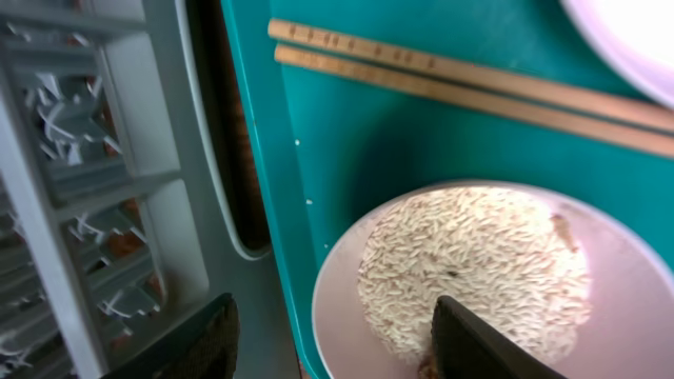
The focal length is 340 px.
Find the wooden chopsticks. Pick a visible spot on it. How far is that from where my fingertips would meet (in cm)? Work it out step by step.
Where the fingertips would meet: pixel (333, 313), depth ≈ 9.5 cm
Wooden chopsticks: pixel (475, 78), depth ≈ 13.2 cm
Forward = object depth - fingertip depth = 13.2 - 9.5 = 3.7 cm
Right of the fingertips ≈ 5.5 cm
Down from the fingertips ≈ -7.7 cm
Total distance = sqrt(forward^2 + right^2 + down^2) = sqrt(3.7^2 + 5.5^2 + (-7.7)^2) = 10.2 cm
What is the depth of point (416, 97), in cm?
14.4
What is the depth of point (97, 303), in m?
0.100
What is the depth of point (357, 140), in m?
0.157
